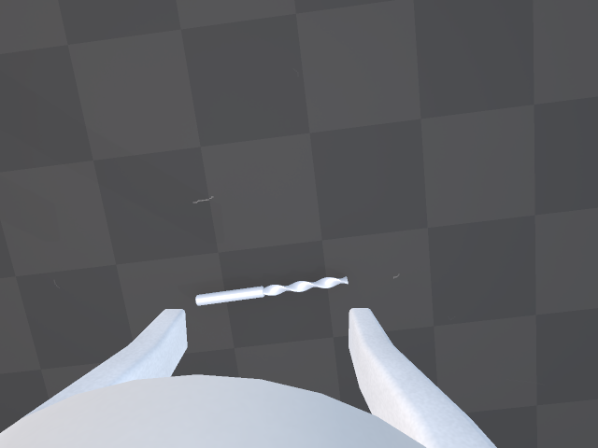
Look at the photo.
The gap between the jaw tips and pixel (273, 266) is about 1.2 inches.
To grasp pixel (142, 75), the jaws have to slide left.
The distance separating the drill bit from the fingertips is 0.9 inches.
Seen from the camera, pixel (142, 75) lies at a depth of 5.3 inches.
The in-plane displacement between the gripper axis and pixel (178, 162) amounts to 1.4 inches to the left and 2.1 inches up.
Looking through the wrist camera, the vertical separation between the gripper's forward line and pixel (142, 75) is 3.3 inches up.
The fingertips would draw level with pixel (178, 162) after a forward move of 1.1 inches.
